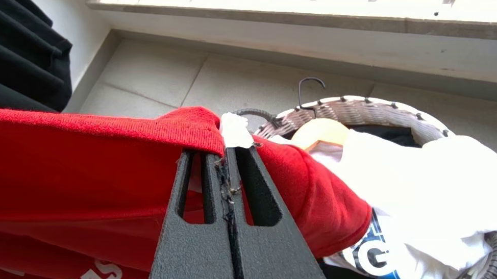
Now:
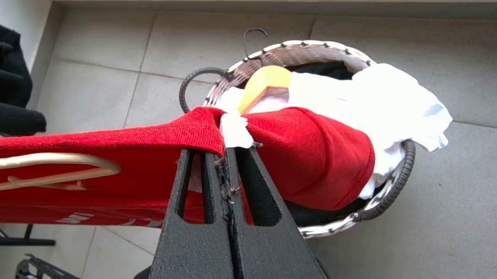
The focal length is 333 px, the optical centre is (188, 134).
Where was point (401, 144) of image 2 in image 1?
[485, 235]
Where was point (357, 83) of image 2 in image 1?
[429, 152]
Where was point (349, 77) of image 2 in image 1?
[418, 146]
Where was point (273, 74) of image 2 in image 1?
[327, 128]
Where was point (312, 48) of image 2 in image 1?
[376, 107]
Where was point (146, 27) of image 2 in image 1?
[195, 67]
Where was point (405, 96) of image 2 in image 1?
[495, 178]
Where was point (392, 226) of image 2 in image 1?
out of view
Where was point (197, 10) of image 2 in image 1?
[249, 58]
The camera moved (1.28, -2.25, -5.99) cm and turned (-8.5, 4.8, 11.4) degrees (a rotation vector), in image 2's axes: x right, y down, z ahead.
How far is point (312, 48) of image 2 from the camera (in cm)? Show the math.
Same point in image 1: (376, 107)
Lens distortion: small
Without the rotation = (376, 107) rotated by (8.5, -4.8, -11.4) degrees = (332, 25)
Disparity in y = 25 - 48 = -23 px
Pixels from centre = 25 - 134 = -109 px
Depth = (focal length * move down - pixels from centre * move ahead) / disparity = (333 * (-2.25) - (-109) * (-5.99)) / (-23) = (-749.25 - 652.91) / (-23) = -1402.16 / (-23) = 61.0 cm
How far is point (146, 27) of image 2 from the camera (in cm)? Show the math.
Same point in image 1: (195, 67)
Lens distortion: small
Without the rotation = (195, 67) rotated by (8.5, -4.8, -11.4) degrees = (148, 16)
Disparity in y = 16 - 27 = -11 px
Pixels from centre = 16 - 134 = -118 px
Depth = (focal length * move down - pixels from centre * move ahead) / disparity = (333 * (-2.25) - (-118) * (-5.99)) / (-11) = (-749.25 - 706.82) / (-11) = -1456.07 / (-11) = 132.4 cm
